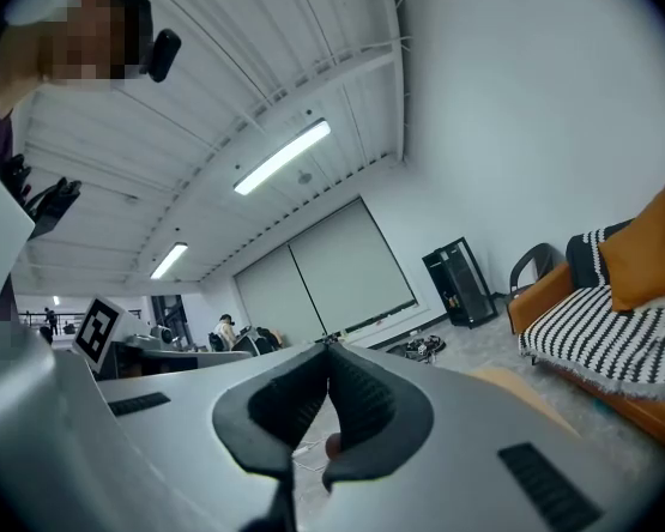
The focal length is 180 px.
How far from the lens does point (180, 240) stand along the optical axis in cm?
261.1

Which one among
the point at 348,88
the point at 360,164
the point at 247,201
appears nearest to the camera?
the point at 348,88

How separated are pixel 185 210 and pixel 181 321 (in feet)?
17.860

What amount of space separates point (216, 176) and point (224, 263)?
313.0 centimetres

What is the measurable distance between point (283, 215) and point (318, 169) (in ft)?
4.161

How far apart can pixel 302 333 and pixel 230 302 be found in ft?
6.709

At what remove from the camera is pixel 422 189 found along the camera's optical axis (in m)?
2.931

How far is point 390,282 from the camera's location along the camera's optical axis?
323.7cm

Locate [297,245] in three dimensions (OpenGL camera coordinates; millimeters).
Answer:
(-753, 451, -3873)

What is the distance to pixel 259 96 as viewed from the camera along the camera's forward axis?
4.112 ft

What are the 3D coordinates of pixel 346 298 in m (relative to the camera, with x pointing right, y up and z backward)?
(0.278, -0.640, -3.490)

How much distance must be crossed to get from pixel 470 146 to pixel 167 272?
5.614m

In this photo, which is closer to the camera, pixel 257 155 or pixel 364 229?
pixel 257 155

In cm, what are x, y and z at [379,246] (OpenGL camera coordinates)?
(87.5, 36.5, -332.4)

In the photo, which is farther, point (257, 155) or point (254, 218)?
point (254, 218)

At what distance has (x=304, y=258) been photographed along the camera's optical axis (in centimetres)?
381.0

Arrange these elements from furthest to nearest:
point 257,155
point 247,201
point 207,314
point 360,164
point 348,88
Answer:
point 207,314 → point 360,164 → point 247,201 → point 257,155 → point 348,88

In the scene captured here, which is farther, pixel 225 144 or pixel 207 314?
pixel 207 314

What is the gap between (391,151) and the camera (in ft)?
9.861

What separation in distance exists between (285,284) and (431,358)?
308.7cm

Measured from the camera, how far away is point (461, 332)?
201.7 centimetres

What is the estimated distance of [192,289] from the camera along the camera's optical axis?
14.032 ft

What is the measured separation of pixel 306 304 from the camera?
12.332 ft
